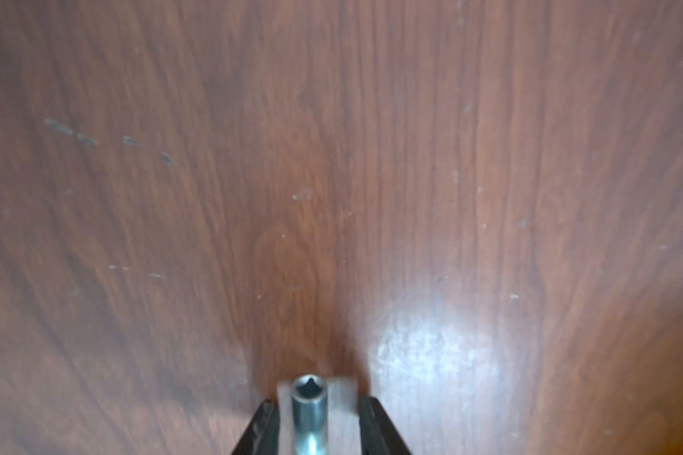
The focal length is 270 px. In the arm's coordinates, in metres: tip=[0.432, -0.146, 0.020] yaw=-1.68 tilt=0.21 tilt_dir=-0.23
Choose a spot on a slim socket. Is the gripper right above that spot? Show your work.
Slim socket: pixel (309, 407)
Where the gripper would land: (324, 401)
Gap right in the picture ≈ -0.004 m
Gap up in the picture ≈ 0.004 m
Picture right, in the arm's axes = (cos(yaw), sin(yaw)) = (cos(-1.68), sin(-1.68)) = (-0.109, -0.994)
Picture up, in the arm's axes = (-sin(yaw), cos(yaw)) = (0.994, -0.109)
Move = gap right × picture right + gap up × picture up = -0.004 × (-0.109, -0.994) + 0.004 × (0.994, -0.109) = (0.004, 0.004) m
Target = tip + move = (0.432, -0.146) + (0.004, 0.004) = (0.436, -0.142) m
Distance to move = √(0.004² + 0.004²) = 0.006 m
Lined up (within 0.02 m)? 0.006 < 0.02, so yes
